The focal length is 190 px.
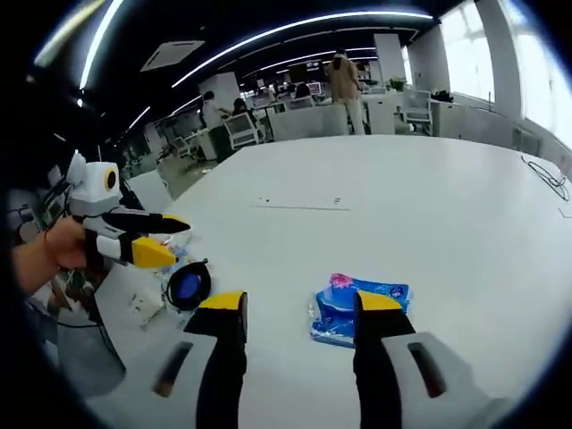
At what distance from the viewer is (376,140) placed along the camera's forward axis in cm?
76.4

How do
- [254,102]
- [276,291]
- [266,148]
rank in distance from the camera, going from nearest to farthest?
1. [276,291]
2. [266,148]
3. [254,102]

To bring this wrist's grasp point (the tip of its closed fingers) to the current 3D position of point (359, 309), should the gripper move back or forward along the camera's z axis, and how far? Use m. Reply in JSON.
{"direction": "back", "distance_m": 0.047}

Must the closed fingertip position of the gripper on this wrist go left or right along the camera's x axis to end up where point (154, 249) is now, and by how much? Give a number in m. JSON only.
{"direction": "left", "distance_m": 0.150}

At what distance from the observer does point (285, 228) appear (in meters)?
0.423

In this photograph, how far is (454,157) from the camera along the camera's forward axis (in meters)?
0.516

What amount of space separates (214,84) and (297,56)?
251.5cm

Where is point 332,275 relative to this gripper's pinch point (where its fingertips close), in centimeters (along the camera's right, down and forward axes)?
(4.5, 5.0, 14.9)

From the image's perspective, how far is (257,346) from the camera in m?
0.218

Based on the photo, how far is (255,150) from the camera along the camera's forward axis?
40.26 inches

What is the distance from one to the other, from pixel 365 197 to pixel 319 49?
546.3 centimetres

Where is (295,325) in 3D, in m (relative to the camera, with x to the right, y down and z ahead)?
(-0.001, 0.172, 0.238)

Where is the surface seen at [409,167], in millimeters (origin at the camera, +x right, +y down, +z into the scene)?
(367, -131, 519)

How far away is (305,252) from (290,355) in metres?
0.194

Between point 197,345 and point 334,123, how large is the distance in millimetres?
1150

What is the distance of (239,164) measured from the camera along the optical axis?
2.927 feet

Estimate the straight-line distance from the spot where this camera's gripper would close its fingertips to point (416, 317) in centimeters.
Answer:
20.1

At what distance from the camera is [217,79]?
427.0 cm

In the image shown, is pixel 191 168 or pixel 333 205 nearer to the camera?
pixel 333 205

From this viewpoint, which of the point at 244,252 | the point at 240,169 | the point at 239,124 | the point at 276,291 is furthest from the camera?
the point at 239,124

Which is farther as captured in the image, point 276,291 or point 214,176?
point 214,176

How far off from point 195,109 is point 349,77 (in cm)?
475.2

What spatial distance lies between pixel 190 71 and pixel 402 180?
561.6 centimetres

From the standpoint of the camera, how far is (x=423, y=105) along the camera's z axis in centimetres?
212.1

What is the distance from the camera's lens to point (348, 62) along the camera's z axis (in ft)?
6.203

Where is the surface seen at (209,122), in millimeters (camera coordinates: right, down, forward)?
(-1757, -1738, 3262)

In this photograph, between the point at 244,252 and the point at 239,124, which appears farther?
the point at 239,124
